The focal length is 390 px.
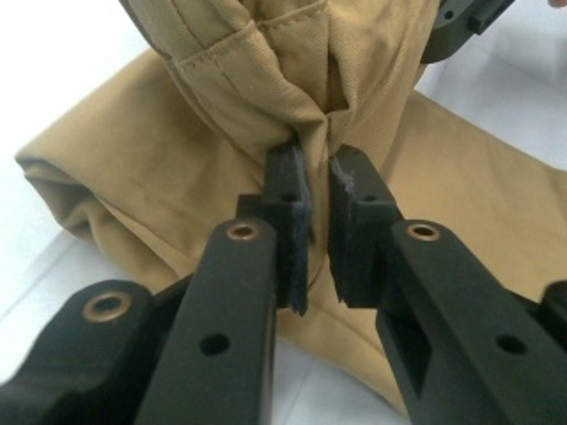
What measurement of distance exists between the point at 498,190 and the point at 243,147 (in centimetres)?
13.9

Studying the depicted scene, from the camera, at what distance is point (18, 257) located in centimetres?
13.0

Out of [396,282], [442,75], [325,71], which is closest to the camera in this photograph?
[396,282]

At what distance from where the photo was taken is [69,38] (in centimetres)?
18.5

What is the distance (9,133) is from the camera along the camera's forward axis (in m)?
0.153

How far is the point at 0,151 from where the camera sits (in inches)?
5.83

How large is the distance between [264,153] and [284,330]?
0.062 metres

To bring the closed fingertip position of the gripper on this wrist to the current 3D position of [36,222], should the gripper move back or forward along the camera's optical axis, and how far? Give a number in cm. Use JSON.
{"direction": "forward", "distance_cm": 2.9}

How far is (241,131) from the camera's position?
0.341 ft

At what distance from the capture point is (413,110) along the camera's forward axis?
200 millimetres

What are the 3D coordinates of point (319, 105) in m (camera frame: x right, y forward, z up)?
(0.009, 0.099, 0.028)

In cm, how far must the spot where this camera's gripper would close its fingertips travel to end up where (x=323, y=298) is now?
4.6

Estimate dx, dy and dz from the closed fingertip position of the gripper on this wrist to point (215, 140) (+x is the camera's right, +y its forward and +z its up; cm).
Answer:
(-2.8, 2.2, 2.0)

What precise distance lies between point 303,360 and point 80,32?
0.605 feet

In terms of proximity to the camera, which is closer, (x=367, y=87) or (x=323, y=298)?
(x=367, y=87)

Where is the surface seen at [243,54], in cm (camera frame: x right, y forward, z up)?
(-0.9, 8.7, 3.6)

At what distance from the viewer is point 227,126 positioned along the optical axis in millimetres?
104

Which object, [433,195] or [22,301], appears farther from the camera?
[433,195]

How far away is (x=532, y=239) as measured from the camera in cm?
17.5

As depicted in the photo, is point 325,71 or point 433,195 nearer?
point 325,71

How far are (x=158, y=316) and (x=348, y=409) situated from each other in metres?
0.090

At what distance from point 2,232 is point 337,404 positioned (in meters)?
0.129

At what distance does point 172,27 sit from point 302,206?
50 millimetres

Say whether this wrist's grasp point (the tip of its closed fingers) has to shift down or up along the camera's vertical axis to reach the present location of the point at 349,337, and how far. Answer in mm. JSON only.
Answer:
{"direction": "down", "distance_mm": 48}

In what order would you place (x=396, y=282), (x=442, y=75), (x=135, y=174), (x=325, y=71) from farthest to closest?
(x=442, y=75) → (x=135, y=174) → (x=325, y=71) → (x=396, y=282)

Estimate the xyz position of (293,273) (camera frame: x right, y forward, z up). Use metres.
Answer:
(0.002, 0.084, -0.013)

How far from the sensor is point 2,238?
0.132m
